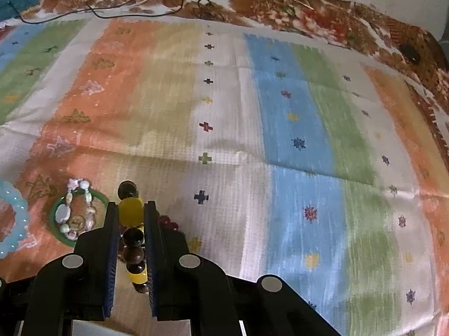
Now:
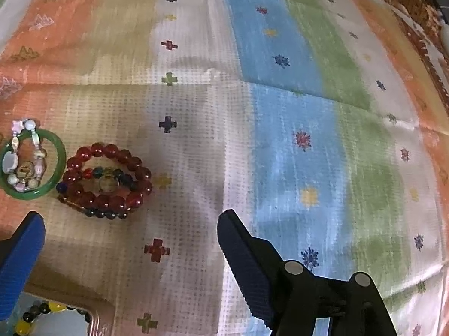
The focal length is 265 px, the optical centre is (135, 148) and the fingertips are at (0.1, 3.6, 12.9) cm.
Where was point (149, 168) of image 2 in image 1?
[184, 232]
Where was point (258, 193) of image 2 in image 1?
[270, 257]
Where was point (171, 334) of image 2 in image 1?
out of view
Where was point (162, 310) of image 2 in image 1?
out of view
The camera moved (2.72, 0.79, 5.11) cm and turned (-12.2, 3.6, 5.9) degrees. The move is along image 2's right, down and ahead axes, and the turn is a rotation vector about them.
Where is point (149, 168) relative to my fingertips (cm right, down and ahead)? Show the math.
Match in image 1: (184, 232)
Lens distortion: too large to triangulate
Depth: about 22.7 cm
Right of the camera = (x - centre x) * depth / focal length = (149 - 135) * 22.7 / 265 = 1.2 cm
Down from the camera = (y - centre y) * depth / focal length = (168 - 148) * 22.7 / 265 = 1.7 cm
Offset = (right, down, depth) - fingertips = (1.2, 1.7, 22.7) - (0.1, 3.6, 12.9) = (1.1, -1.9, 9.8) cm
Between the fingers? no
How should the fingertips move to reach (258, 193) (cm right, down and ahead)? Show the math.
Match in image 1: (270, 257)
Lens distortion: too large to triangulate
Depth: about 20.9 cm
Right of the camera: about 10.7 cm
Down from the camera: about 3.9 cm
Offset = (right, down, depth) - fingertips = (10.7, 3.9, 20.9) - (0.1, 3.6, 12.9) = (10.6, 0.3, 8.0) cm
Between the fingers? no
